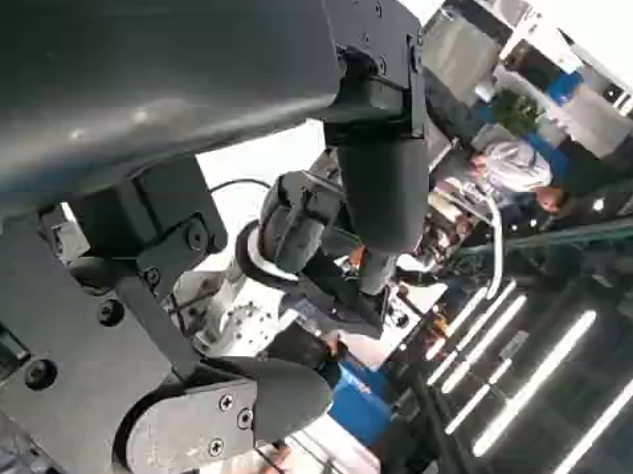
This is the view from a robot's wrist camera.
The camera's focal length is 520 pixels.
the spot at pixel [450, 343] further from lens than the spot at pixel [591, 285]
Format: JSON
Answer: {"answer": true}
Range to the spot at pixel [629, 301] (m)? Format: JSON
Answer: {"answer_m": 3.32}
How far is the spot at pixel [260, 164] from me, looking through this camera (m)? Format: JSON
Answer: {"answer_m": 0.57}
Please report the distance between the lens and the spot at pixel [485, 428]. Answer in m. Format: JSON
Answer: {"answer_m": 4.07}
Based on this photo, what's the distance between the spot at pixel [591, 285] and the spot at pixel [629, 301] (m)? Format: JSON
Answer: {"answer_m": 0.55}
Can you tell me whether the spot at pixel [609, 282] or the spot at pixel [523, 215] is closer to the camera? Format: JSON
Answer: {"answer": "spot at pixel [609, 282]"}
